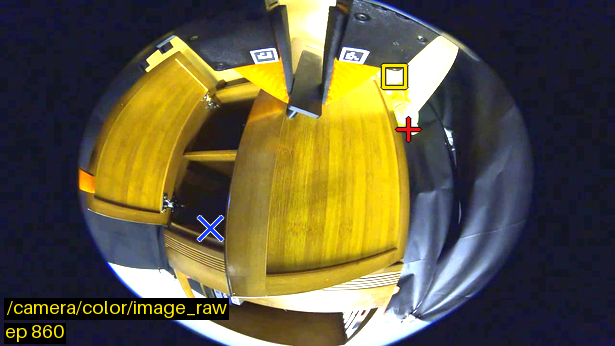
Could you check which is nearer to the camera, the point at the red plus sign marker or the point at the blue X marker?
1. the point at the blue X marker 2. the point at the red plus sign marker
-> 1
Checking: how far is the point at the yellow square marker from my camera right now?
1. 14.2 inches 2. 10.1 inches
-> 1
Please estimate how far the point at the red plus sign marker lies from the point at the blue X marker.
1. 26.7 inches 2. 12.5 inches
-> 1
